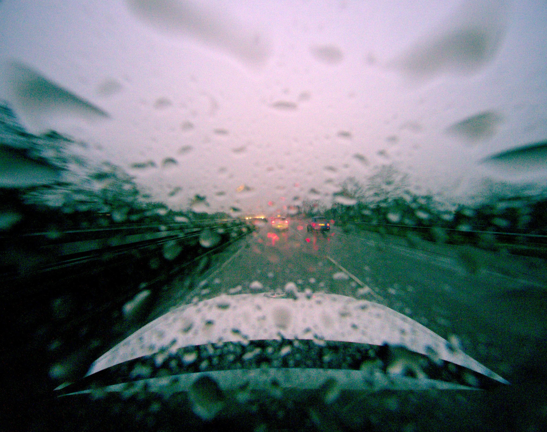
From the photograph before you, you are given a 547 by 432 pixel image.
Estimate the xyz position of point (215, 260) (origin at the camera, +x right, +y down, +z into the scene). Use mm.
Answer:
(-2157, 1594, 7200)

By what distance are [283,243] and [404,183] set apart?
16837 mm

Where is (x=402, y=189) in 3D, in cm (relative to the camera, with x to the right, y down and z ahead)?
(1524, -306, 2499)

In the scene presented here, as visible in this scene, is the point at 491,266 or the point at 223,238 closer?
the point at 491,266

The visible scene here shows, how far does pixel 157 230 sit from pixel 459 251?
11374 millimetres

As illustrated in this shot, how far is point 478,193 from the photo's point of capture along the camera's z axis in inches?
1091

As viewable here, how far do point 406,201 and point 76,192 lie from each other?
116ft

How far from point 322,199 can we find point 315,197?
0.61m

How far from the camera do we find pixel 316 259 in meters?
7.10

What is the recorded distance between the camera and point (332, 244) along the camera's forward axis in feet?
55.1

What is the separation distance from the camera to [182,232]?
29.3 feet

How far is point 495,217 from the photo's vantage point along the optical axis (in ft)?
86.5

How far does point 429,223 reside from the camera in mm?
31968

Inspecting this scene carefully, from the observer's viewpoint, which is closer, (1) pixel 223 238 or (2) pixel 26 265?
(2) pixel 26 265

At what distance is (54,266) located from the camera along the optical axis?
348 centimetres

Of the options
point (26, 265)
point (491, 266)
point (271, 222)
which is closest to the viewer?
point (26, 265)

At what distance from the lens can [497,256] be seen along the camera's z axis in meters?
7.52

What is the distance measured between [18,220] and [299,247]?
21.7 m

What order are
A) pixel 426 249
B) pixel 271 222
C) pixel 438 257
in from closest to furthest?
pixel 438 257 → pixel 426 249 → pixel 271 222

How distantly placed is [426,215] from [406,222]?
360cm

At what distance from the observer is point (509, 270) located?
5.61 m

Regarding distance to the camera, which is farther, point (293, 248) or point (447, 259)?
point (293, 248)

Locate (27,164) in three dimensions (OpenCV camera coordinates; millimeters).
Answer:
(-20806, -4173, 17065)
